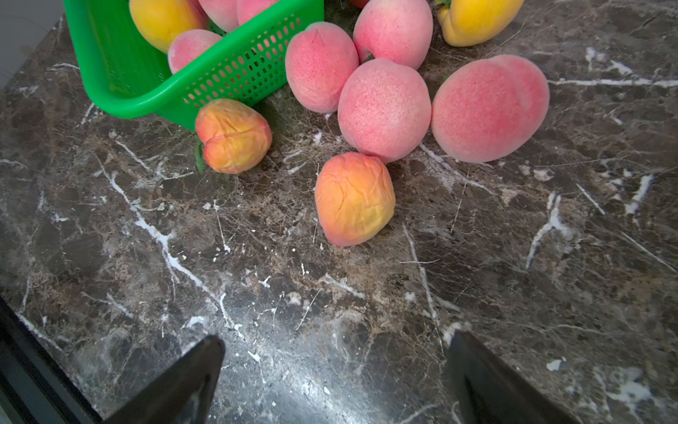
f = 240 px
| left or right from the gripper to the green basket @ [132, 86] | left |
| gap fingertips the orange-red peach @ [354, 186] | 10.5 centimetres |
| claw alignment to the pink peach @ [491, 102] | right: 10.8 centimetres, up: 7.6 centimetres |
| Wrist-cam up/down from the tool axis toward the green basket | up |
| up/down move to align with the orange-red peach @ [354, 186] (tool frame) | up: 2.4 centimetres |
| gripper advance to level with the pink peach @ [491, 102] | 12.1 centimetres |
